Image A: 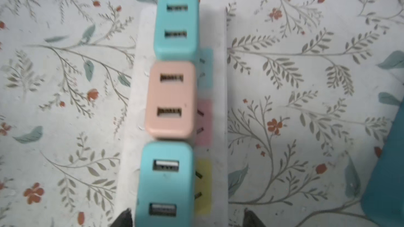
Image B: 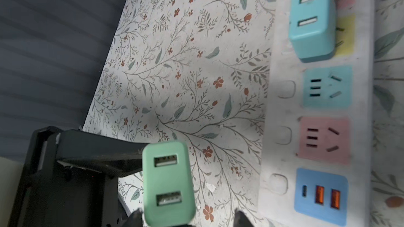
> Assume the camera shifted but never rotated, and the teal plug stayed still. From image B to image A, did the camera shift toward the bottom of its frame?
yes
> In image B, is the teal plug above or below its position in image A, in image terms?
below
